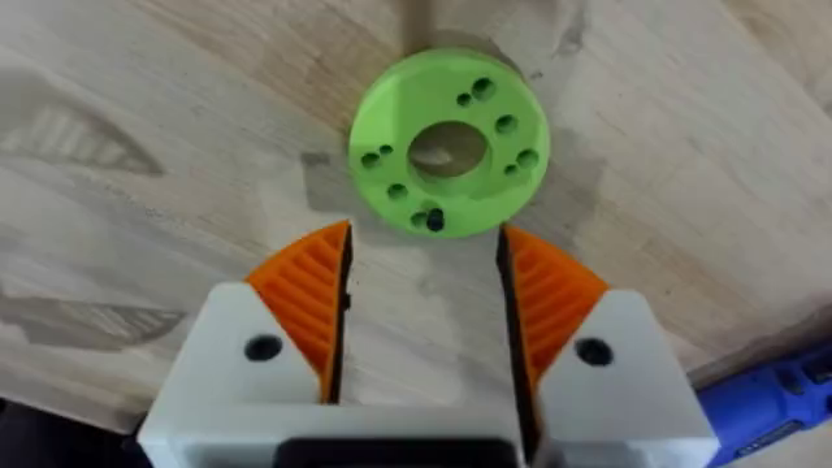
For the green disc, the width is 9 cm.
